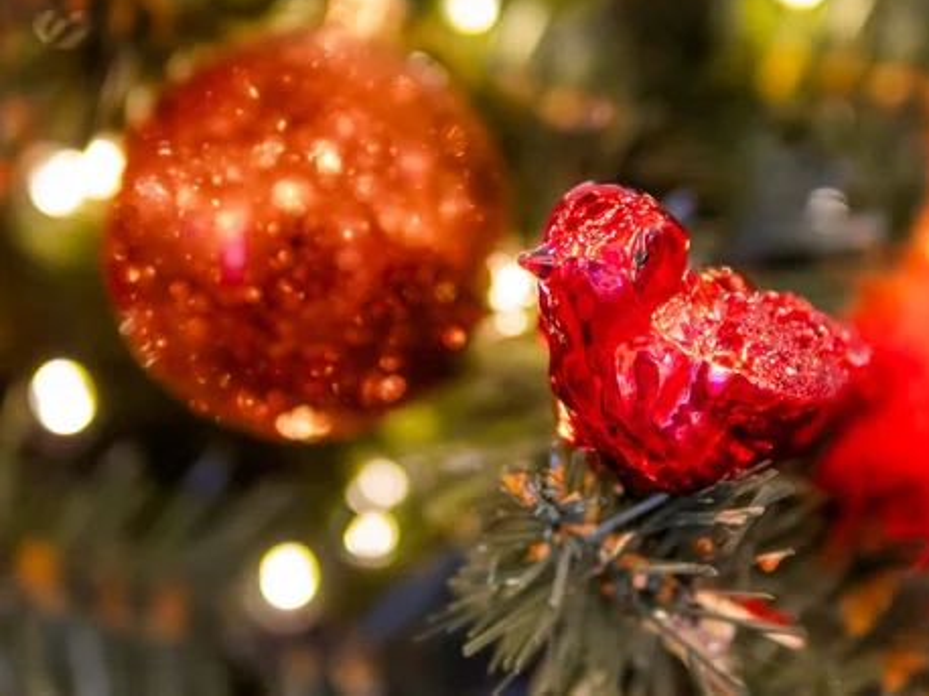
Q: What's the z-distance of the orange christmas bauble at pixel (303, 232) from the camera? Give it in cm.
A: 30.4 cm
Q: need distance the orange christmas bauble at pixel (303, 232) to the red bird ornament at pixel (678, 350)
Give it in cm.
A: 7.6 cm
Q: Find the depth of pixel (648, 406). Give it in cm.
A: 27.1 cm
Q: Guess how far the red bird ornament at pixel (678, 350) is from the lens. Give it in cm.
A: 27.4 cm
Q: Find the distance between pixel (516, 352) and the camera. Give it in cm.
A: 37.0 cm
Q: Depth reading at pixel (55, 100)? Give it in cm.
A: 38.5 cm
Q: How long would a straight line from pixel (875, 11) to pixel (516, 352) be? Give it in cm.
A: 13.2 cm
